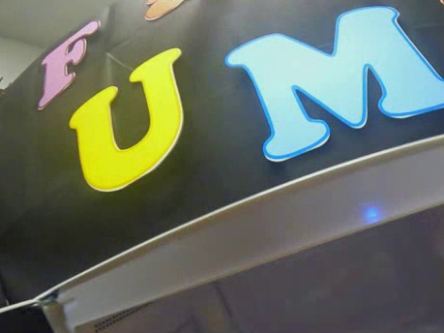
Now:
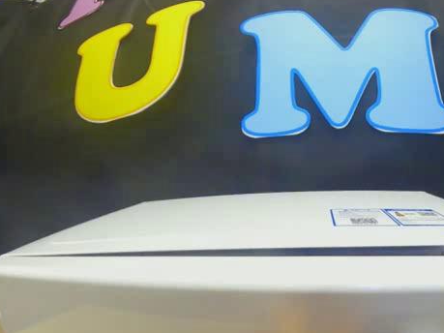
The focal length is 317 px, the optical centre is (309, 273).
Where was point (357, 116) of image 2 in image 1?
[371, 112]
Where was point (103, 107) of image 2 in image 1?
[116, 173]
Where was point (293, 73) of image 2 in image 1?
[295, 89]
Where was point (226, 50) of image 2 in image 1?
[219, 88]
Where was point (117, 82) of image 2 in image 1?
[122, 144]
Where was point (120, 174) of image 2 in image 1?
[154, 233]
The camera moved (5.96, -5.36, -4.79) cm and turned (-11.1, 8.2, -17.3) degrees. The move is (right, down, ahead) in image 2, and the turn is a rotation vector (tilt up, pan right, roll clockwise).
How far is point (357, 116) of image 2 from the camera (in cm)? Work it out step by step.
Match in image 1: (371, 112)
Lens distortion: too large to triangulate
Depth by eye ≈ 43.5 cm
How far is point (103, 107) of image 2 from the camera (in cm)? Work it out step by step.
Match in image 1: (116, 173)
Lens distortion: too large to triangulate
Depth by eye ≈ 44.6 cm
